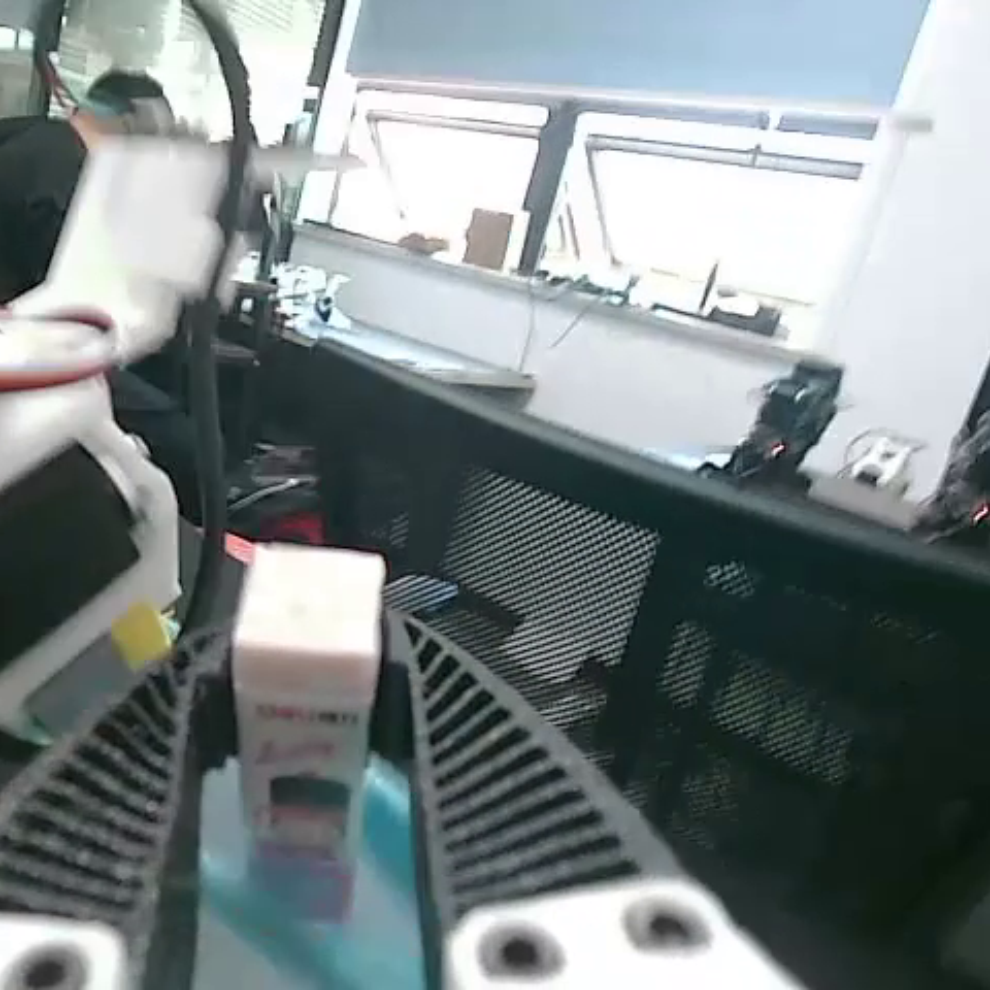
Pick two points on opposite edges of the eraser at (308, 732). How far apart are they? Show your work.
Real size ≈ 1.8 cm
Opposite edges: (236, 724), (367, 739)
Size in pixels = √((367 - 236)² + (739 - 724)²) = 132 px
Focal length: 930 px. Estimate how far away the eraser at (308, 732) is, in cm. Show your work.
Depth = focal length · real size / size in pixels = 930 · 1.8 / 132 = 12.7 cm
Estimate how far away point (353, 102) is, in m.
3.124
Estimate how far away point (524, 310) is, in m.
2.750
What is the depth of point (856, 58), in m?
2.146
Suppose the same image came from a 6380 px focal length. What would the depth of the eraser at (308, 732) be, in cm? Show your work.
Depth = focal length · real size / size in pixels = 6380 · 1.8 / 132 = 87.0 cm
